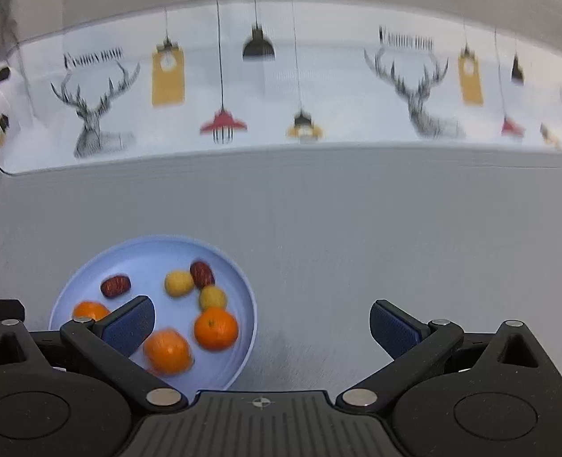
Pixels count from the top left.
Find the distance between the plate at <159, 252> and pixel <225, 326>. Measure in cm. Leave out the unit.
12.5
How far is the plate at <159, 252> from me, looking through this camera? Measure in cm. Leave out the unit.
33.7
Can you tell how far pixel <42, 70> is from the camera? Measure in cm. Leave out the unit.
48.8
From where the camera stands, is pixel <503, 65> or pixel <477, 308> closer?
pixel <477, 308>
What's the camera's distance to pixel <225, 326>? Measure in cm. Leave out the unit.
26.2
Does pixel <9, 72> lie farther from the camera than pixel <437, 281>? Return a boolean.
true
